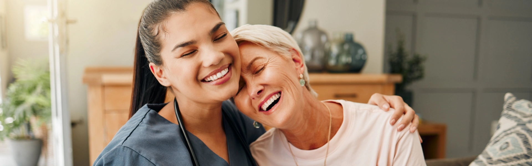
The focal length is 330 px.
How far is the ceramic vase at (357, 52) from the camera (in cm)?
279.3
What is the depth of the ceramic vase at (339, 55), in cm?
275.2
